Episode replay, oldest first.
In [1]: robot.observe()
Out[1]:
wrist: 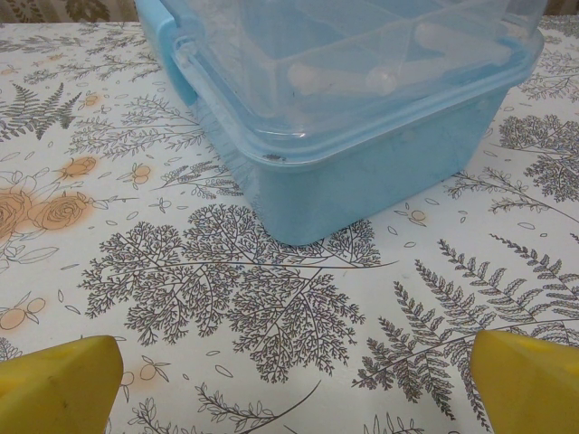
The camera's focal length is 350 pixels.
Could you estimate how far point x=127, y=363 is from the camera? About 15.5 centimeters from the camera.
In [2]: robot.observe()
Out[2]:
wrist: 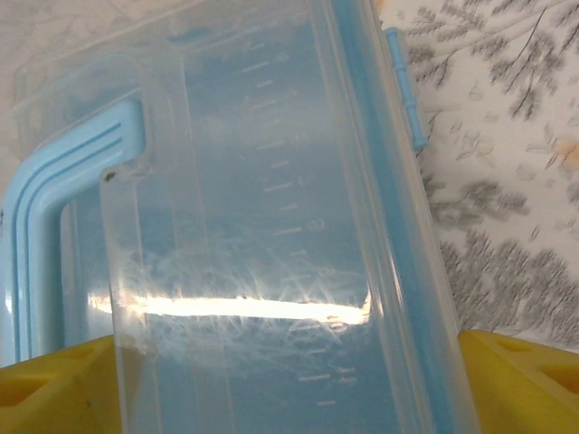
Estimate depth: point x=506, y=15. 19.3 centimeters.
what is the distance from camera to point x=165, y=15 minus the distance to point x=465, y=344 About 15.8 centimeters further away.
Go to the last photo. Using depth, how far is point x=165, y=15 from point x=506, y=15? Estimated: 21.9 centimeters.
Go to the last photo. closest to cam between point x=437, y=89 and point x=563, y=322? The closer one is point x=563, y=322.
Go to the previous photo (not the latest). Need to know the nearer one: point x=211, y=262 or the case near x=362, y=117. The case near x=362, y=117 is nearer the lens.
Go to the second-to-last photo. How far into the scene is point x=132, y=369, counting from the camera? Somewhere near 15.3 centimeters.
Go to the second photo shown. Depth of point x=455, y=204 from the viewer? Its depth is about 18.7 centimeters.
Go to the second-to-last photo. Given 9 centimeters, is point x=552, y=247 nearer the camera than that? nope
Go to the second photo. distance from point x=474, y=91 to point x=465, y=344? I get 15.3 centimeters.
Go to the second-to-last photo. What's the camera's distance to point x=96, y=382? Depth: 8.3 centimeters.
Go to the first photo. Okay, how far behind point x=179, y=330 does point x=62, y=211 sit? Around 4.8 centimeters, I think.
